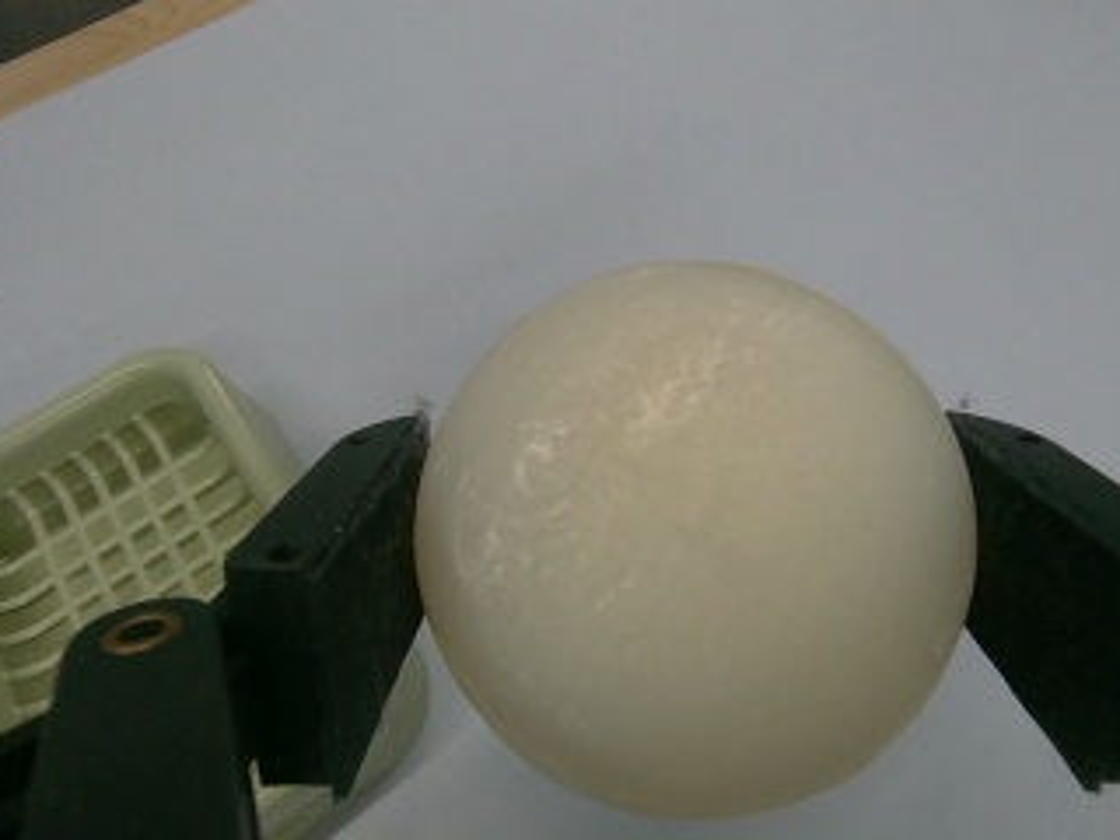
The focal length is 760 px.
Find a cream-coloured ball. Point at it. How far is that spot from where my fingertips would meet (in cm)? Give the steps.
Where the fingertips would meet: at (670, 470), depth ~ 11.4 cm
Cream-coloured ball: at (694, 530), depth ~ 7.5 cm
Forward = object depth - fingertip depth = 7.5 - 11.4 = -3.9 cm
Right of the fingertips ~ -0.1 cm
Down from the fingertips ~ 0.3 cm
Straight-line distance = sqrt(forward**2 + right**2 + down**2) = sqrt((-3.9)**2 + (-0.1)**2 + 0.3**2) = 3.9 cm
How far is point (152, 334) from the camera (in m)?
0.24
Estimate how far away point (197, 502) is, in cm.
19.6
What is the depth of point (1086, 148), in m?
0.25
